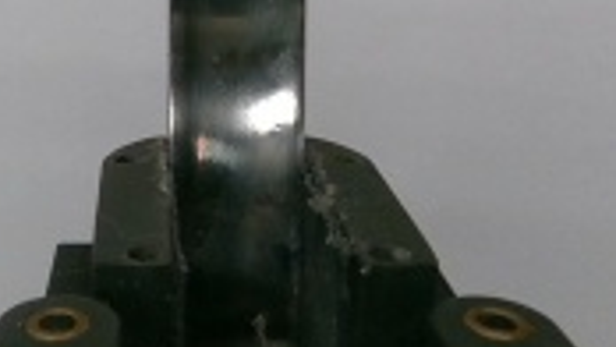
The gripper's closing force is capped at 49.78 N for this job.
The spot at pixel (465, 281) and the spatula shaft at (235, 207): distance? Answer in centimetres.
11.0 centimeters
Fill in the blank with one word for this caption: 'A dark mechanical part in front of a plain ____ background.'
grey
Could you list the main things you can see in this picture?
shiny metal strip, dark mount, brass-coloured rings
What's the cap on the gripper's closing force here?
49.78 N
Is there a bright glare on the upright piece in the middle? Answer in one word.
Yes
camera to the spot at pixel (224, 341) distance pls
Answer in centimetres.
9.0 centimeters
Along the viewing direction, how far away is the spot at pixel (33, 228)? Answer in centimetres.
19.5 centimeters
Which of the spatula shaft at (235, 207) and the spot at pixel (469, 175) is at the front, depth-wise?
the spatula shaft at (235, 207)
